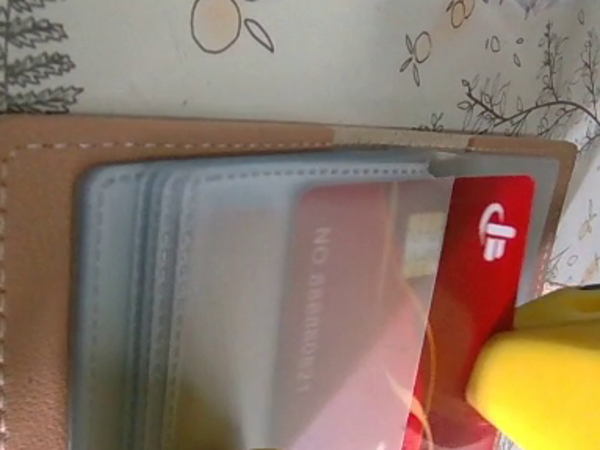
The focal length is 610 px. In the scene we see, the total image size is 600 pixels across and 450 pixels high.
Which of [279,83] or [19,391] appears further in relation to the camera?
[279,83]

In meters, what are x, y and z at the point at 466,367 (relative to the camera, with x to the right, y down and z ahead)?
(0.033, 0.029, 0.125)

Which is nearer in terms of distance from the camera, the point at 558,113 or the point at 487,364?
the point at 487,364

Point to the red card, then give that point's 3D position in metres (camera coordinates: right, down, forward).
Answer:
[484,336], at (0.036, 0.022, 0.123)

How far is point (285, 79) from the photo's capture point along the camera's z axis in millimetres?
92

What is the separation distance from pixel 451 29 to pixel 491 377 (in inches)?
2.68

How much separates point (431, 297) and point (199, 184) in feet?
0.200

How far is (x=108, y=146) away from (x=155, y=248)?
13 millimetres

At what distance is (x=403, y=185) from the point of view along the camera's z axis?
0.344 feet

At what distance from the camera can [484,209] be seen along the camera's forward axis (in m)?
0.116

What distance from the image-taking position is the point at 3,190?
0.194 ft

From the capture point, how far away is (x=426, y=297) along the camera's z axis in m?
0.117

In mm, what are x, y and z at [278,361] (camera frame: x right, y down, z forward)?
(-3, 21, 93)

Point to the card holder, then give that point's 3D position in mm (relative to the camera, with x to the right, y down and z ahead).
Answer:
[27, 352], at (-31, 14, 65)

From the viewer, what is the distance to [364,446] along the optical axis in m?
0.116

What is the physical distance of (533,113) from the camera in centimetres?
17.1

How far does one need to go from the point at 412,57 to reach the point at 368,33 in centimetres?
1.6

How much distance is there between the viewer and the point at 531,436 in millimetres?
114

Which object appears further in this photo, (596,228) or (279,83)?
(596,228)
